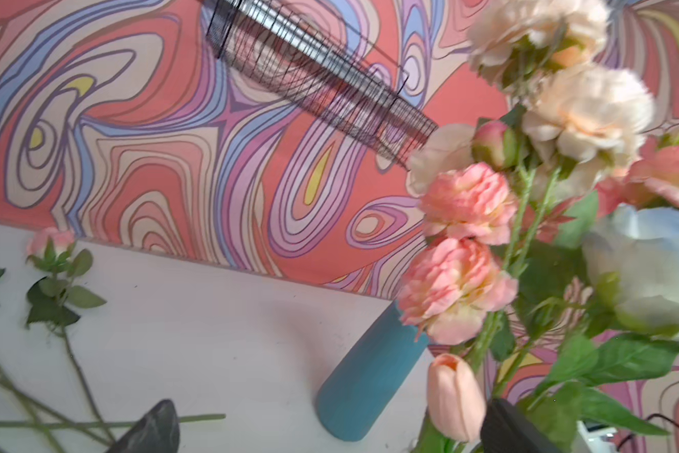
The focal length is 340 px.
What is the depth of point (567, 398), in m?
0.195
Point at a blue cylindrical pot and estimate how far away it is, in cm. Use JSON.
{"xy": [366, 378], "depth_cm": 50.2}
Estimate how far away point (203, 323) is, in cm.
57.8
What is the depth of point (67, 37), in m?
0.488
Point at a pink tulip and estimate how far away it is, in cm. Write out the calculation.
Location: (455, 395)
Endpoints: (427, 397), (484, 397)
Size in the image = 484 - 427 = 57 px
Real size ~ 3.3 cm
Distance from the camera = focal length * real size / size in the image = 340 * 3.3 / 57 = 19.7 cm
